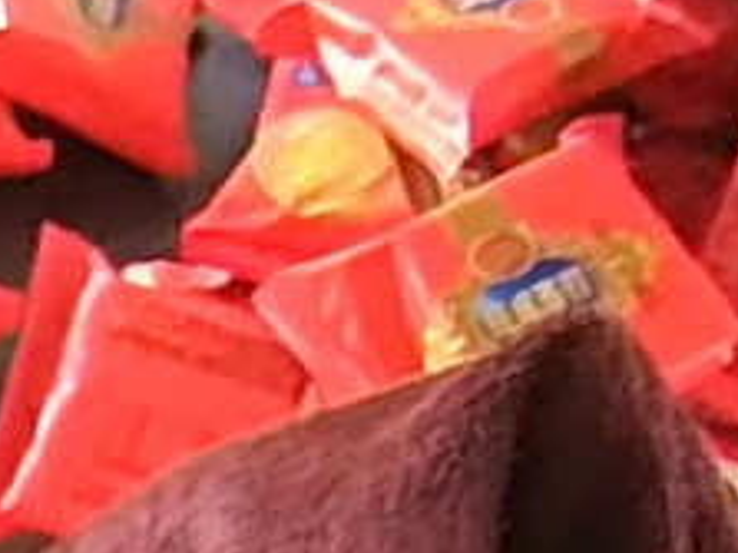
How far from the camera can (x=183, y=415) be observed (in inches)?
16.63

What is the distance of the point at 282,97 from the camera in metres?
0.485

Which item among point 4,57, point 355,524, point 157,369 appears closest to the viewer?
point 355,524

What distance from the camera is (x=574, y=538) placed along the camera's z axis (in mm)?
258

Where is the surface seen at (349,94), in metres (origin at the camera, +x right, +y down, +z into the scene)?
(-0.005, -0.044, 0.480)

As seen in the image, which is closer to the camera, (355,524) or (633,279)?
(355,524)

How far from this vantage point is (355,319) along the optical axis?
425 millimetres

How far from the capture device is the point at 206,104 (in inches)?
22.56

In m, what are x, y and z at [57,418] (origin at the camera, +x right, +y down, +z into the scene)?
(-0.067, 0.031, 0.423)

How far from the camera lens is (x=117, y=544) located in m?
0.298

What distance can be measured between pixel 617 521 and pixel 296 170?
219mm

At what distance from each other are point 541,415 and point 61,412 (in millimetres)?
192

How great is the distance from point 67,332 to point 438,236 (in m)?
0.083

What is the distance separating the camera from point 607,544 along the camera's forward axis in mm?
257

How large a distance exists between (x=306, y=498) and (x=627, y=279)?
0.191 m

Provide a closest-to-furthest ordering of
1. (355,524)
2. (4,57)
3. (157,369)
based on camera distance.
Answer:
(355,524) → (157,369) → (4,57)

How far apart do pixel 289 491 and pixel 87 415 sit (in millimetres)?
171

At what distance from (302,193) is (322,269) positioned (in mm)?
34

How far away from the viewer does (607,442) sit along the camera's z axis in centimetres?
25.3

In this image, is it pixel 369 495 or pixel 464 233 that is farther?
pixel 464 233

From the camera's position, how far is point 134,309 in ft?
1.428

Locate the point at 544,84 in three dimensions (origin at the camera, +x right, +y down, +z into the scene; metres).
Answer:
(0.040, -0.045, 0.474)
